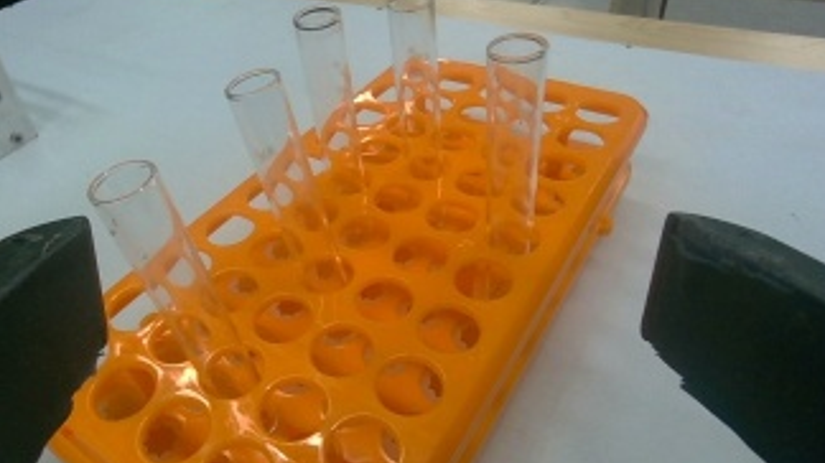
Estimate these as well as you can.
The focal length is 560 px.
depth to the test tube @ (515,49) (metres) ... 0.14
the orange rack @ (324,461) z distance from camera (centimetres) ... 14
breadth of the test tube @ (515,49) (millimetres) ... 13
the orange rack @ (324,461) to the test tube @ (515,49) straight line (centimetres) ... 11
